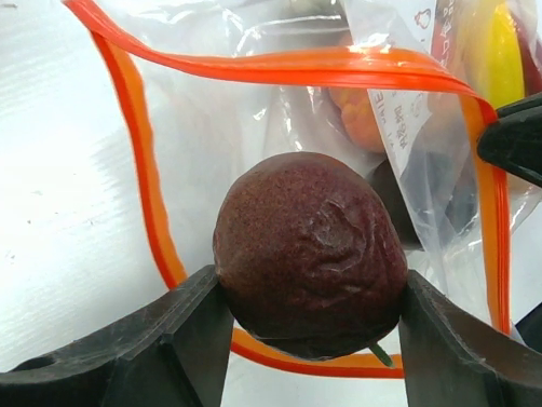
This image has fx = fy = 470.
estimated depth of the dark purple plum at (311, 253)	5in.
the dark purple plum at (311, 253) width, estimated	2in.
